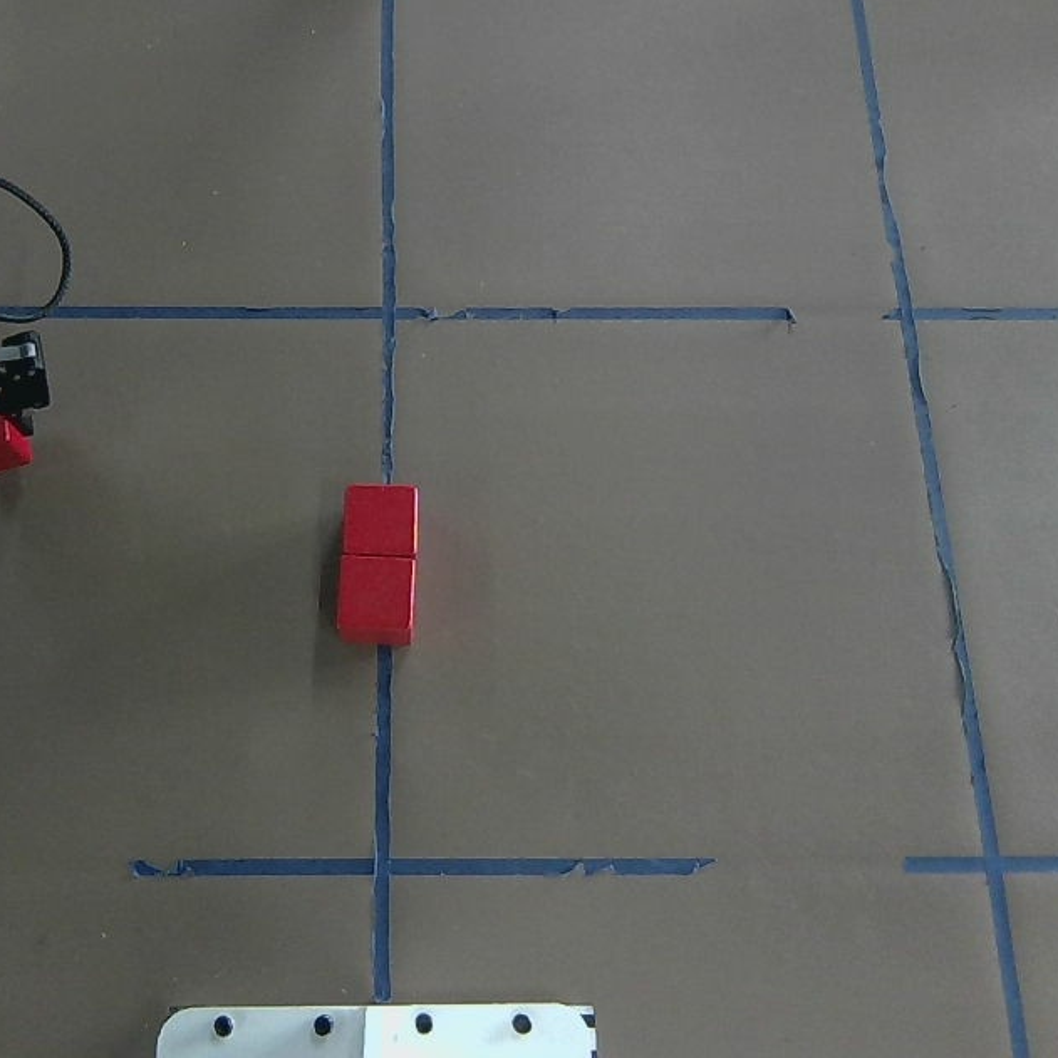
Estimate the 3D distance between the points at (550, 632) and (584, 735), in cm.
7.2
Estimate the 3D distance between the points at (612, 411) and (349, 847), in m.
0.361
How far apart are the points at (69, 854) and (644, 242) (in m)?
0.610
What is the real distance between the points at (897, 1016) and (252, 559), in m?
0.508
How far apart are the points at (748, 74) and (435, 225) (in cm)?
30.1
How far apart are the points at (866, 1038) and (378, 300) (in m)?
0.594
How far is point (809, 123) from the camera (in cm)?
96.7
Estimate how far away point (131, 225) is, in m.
0.926
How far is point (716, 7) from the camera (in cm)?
100.3
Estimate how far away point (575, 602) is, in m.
0.820
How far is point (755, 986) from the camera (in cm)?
73.4
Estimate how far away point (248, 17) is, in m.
0.992
